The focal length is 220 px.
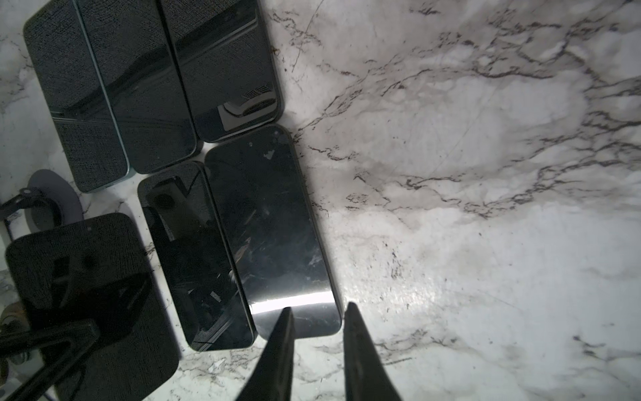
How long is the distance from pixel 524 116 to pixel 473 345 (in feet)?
0.445

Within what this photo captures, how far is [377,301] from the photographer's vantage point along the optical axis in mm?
158

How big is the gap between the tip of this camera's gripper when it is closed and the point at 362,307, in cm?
8.2

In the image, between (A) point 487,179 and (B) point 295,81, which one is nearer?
(A) point 487,179

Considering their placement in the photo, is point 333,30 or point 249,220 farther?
point 249,220

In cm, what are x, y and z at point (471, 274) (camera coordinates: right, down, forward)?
(10.1, 4.8, 14.1)

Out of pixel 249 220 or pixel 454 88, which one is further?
pixel 249 220

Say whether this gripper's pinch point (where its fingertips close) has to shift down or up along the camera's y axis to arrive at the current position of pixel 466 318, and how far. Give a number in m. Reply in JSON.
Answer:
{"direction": "down", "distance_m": 0.026}

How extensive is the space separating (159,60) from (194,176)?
3.34 inches

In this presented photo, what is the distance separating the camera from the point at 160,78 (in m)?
0.170

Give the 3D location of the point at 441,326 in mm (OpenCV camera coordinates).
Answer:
(87, 84, 149)

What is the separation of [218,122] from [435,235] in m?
0.167

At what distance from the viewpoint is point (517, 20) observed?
0.121 meters

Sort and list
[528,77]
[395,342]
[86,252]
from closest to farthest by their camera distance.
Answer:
[528,77]
[395,342]
[86,252]

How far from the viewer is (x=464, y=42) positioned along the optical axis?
128mm

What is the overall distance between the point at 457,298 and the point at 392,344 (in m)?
0.054

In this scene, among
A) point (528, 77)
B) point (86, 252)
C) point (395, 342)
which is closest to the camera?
point (528, 77)

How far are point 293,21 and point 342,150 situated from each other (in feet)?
0.283

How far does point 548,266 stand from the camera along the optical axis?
131mm

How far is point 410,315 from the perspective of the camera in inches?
6.05

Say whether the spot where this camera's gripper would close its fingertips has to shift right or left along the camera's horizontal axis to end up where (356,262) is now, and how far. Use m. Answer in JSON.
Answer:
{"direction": "right", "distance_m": 0.033}

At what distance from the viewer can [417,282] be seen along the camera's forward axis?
5.90 inches

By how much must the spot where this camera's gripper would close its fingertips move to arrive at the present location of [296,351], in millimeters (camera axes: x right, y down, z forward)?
(-11, 70, 86)

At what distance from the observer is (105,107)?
18.7 cm

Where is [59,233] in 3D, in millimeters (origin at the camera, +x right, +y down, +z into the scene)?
(-193, 30, 172)

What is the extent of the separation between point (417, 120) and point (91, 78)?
258mm

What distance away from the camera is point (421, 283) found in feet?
0.490
